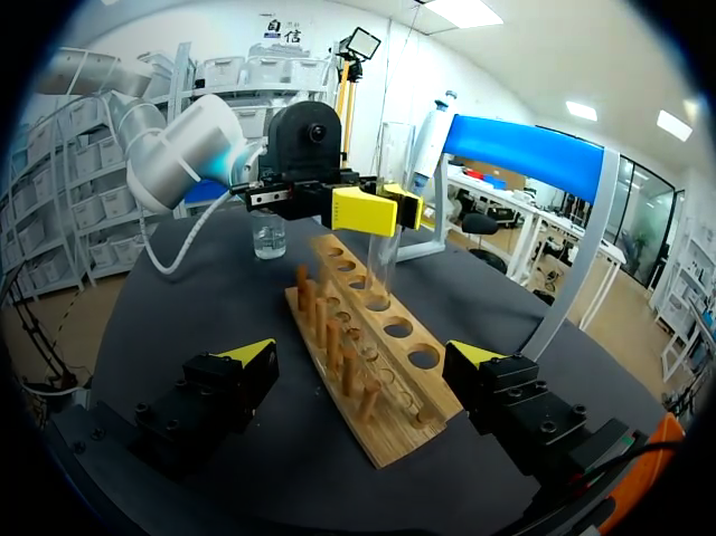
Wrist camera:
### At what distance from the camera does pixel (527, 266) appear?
82.0 inches.

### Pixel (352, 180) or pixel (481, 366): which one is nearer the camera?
Pixel (481, 366).

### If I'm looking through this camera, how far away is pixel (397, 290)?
13.7 inches.

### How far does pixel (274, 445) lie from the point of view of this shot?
5.4 inches.

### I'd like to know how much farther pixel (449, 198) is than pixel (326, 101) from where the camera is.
61.0 inches.

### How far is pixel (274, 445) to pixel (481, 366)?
6.9 inches.

